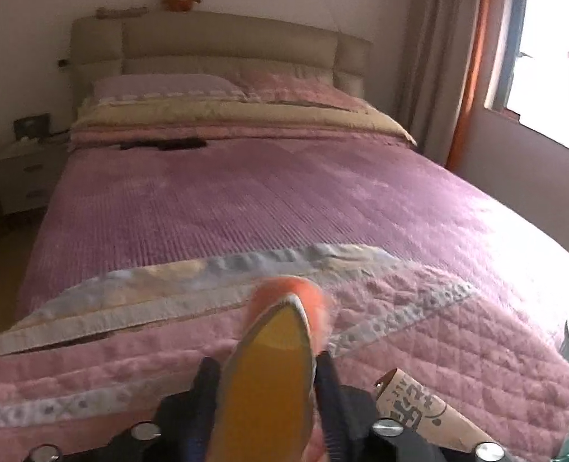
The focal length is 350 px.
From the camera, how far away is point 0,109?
56.87 inches

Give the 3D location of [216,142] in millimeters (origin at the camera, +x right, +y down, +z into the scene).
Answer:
(-266, -361, 1335)

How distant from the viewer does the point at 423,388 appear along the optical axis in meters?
0.145

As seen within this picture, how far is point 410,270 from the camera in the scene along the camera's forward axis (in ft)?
1.048

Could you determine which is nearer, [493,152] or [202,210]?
[202,210]

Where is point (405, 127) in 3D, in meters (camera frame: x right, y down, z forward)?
(0.930, -0.821, 2.480)

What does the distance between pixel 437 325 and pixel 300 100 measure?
153.0 cm

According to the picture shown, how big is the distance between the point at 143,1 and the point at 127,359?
6.924 feet

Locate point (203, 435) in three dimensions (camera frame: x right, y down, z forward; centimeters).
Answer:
(-2.0, 5.0, 7.2)

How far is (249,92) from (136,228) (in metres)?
1.087

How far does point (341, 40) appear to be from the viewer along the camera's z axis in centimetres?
207.8

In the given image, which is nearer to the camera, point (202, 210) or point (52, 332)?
point (52, 332)

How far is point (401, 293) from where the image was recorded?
280mm

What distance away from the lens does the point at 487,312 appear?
0.278 meters

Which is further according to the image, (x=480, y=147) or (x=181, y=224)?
(x=480, y=147)

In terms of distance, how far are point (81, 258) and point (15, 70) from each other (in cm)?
175.0

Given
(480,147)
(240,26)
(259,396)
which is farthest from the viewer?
(480,147)

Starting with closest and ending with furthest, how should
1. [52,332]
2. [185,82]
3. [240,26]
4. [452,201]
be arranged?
[52,332]
[452,201]
[185,82]
[240,26]

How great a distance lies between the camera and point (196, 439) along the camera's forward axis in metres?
0.068

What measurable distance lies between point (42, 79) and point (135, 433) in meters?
2.210

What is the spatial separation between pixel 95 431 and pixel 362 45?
2547 mm

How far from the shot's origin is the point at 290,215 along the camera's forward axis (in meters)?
0.841

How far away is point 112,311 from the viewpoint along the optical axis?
0.735 feet
